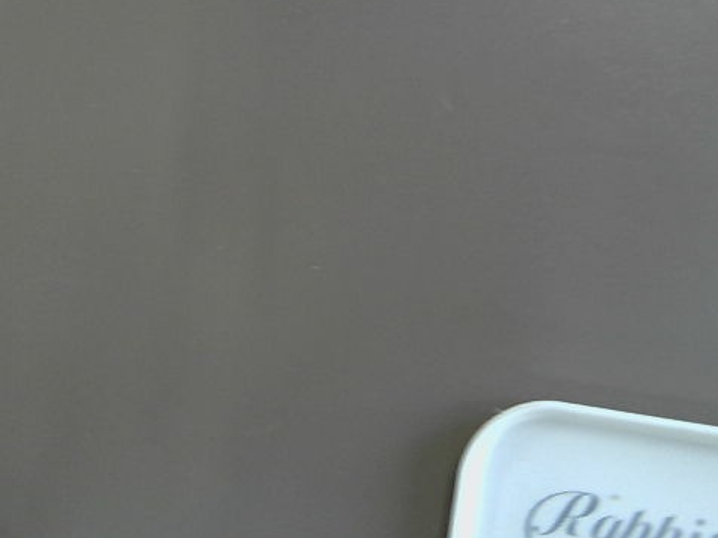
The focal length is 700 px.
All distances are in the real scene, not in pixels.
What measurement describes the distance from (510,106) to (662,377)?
125mm

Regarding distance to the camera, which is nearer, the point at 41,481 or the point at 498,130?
the point at 498,130

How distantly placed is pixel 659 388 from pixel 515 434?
2.37 inches

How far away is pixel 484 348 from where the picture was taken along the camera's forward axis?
287 millimetres

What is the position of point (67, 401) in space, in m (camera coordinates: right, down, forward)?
(-0.131, 0.060, 0.322)

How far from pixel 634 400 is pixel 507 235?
0.082 metres

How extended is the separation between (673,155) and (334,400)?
172 mm

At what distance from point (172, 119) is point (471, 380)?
17.4cm

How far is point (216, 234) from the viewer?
30.9cm

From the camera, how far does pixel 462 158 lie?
0.949 ft

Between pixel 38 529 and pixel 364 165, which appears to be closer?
pixel 364 165

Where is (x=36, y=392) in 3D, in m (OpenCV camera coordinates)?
(-0.146, 0.056, 0.325)

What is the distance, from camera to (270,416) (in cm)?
30.4

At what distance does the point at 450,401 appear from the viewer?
0.950 feet

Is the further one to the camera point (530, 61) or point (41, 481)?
point (41, 481)

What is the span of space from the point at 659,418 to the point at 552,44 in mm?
157

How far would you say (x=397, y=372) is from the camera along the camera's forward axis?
294mm

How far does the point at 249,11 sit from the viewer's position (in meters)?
0.308

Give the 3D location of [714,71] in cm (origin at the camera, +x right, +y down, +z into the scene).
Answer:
(14.2, -7.9, 27.0)

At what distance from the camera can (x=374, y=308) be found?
0.971 feet

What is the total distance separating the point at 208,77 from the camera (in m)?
0.311
